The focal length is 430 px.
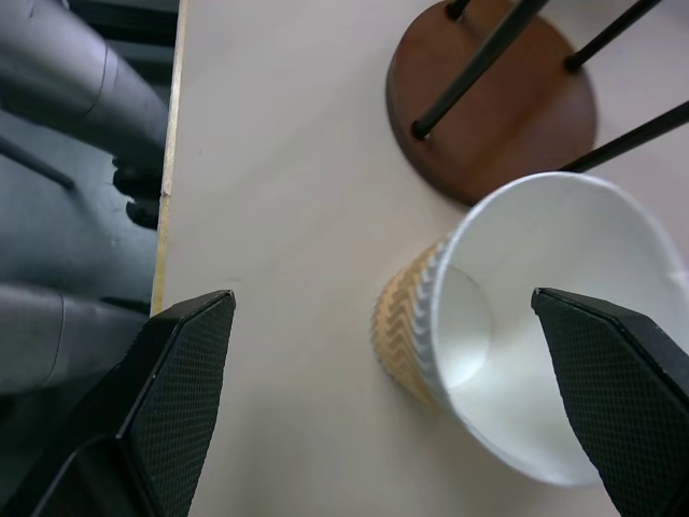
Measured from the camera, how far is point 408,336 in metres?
0.124

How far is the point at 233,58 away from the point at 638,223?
16.4 cm

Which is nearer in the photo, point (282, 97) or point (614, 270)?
point (614, 270)

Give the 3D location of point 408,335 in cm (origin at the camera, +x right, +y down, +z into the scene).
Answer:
(2.0, 2.2, 12.4)

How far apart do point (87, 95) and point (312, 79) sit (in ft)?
0.971

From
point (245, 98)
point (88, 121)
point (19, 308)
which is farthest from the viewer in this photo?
point (88, 121)

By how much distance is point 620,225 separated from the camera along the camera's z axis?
0.116m

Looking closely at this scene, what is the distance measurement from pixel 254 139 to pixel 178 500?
0.143 meters

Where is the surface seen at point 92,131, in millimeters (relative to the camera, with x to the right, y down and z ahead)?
(-248, -129, 420)

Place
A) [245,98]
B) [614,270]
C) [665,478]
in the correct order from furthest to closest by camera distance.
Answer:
[245,98], [614,270], [665,478]

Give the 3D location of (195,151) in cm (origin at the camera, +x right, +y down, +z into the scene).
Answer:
(-5.9, -4.5, 17.3)

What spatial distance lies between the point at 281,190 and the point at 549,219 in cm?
10.2

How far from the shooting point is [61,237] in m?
0.856

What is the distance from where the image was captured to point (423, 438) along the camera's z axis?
0.567ft

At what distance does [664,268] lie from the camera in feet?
0.376

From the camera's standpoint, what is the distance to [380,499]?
16.5 centimetres

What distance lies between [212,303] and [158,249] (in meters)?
0.089

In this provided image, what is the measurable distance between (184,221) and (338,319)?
7.3 centimetres

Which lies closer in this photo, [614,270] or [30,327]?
[614,270]

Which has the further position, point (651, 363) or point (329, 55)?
point (329, 55)

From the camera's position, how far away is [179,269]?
0.538ft

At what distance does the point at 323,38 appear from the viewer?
193 mm

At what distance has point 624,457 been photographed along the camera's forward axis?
0.069m
